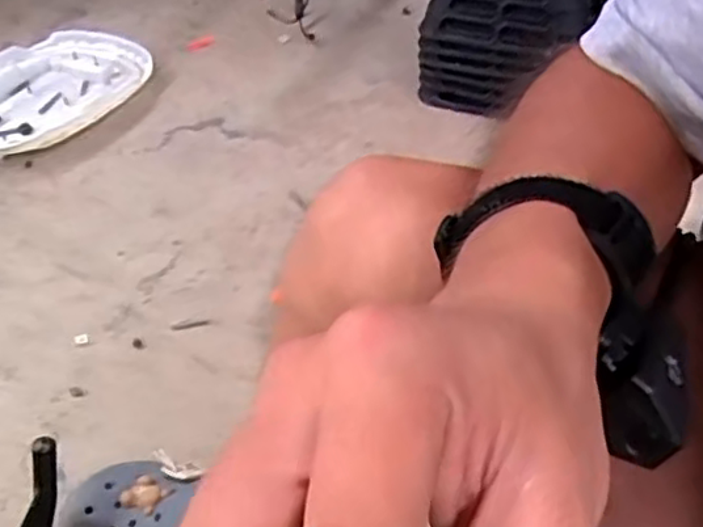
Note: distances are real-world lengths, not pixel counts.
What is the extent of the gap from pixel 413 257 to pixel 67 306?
2.317 feet

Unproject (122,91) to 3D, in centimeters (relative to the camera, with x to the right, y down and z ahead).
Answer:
(-38.1, -28.7, 129.2)

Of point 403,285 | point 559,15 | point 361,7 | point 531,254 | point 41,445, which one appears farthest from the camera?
point 361,7

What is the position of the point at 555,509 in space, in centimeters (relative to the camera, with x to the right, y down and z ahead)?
(3.9, 4.8, 15.4)

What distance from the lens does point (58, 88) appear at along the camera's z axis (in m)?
1.308

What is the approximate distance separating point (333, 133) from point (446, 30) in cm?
22.2

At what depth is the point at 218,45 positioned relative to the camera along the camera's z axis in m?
1.384

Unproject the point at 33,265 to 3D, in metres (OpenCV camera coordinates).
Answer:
(-0.407, 0.002, 0.990)

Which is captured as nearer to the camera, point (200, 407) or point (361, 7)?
point (200, 407)

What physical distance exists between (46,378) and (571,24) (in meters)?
0.823

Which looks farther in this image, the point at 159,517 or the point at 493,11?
the point at 493,11

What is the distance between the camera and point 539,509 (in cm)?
15.4

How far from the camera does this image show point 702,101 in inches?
12.48

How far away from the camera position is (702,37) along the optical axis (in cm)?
30.8

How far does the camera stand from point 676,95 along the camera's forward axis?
323 millimetres

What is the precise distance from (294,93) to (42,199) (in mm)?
422

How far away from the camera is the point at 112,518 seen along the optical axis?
67.5cm

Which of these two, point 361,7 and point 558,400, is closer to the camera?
point 558,400

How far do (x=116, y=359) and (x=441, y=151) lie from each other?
22.35 inches

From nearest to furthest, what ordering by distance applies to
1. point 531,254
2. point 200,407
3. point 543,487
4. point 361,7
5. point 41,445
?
point 543,487 < point 531,254 < point 41,445 < point 200,407 < point 361,7

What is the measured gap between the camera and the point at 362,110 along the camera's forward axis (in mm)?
1237

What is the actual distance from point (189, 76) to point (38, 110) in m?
0.250

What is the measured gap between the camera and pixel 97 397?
33.07 inches
